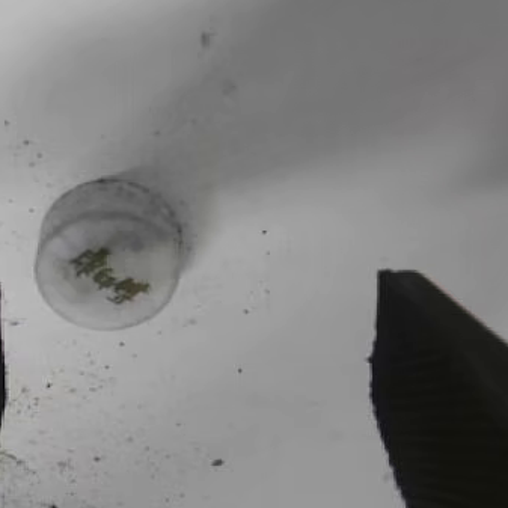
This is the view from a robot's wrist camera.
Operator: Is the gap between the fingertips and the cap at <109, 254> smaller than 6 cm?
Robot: Yes
